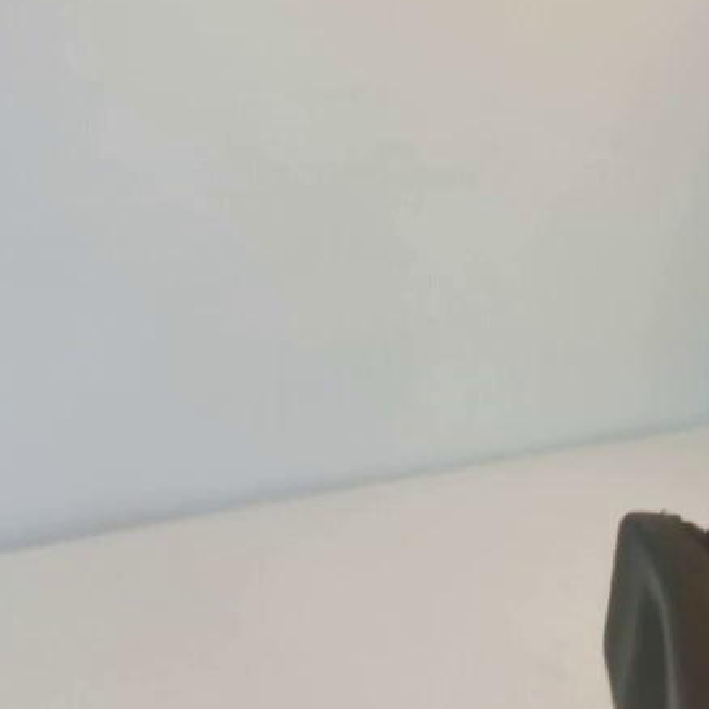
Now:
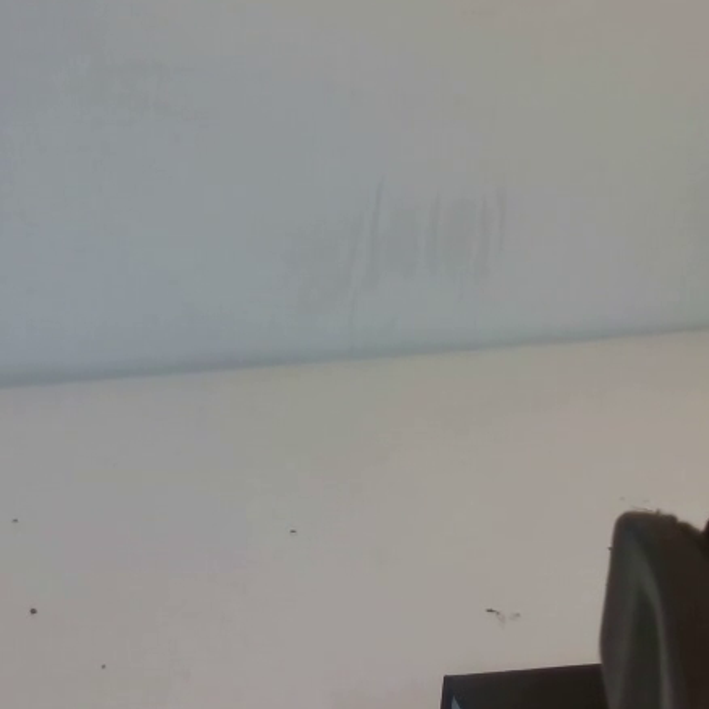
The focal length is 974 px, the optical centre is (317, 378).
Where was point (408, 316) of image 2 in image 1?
[320, 459]
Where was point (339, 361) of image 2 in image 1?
[254, 508]
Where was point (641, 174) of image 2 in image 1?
[532, 310]
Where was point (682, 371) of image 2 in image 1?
[583, 501]
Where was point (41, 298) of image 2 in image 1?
out of view
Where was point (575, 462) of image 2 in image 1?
[485, 621]
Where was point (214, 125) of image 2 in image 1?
[117, 299]
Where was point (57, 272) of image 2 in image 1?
out of view
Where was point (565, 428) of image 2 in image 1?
[475, 579]
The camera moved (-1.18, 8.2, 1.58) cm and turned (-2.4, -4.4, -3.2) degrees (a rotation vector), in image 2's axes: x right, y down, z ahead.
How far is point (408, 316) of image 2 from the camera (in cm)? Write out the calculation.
Match in image 1: (320, 459)
Lens distortion: small
Without the rotation = (320, 459) rotated by (2.4, 4.4, 3.2) degrees = (391, 420)
Disparity in y = 420 − 316 = 104 px
Pixels from centre = 420 − 378 = 42 px
Depth = (focal length × move down − pixels from centre × move ahead) / disparity = (974 × 8.2 − 42 × 1.58) / 104 = (7986.8 − 66.36) / 104 = 7920.44 / 104 = 76.2 cm
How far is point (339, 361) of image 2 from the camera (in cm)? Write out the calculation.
Match in image 1: (254, 508)
Lens distortion: small
Without the rotation = (254, 508) rotated by (2.4, 4.4, 3.2) degrees = (323, 465)
Disparity in y = 465 − 361 = 104 px
Pixels from centre = 465 − 378 = 87 px
Depth = (focal length × move down − pixels from centre × move ahead) / disparity = (974 × 8.2 − 87 × 1.58) / 104 = (7986.8 − 137.46) / 104 = 7849.34 / 104 = 75.5 cm
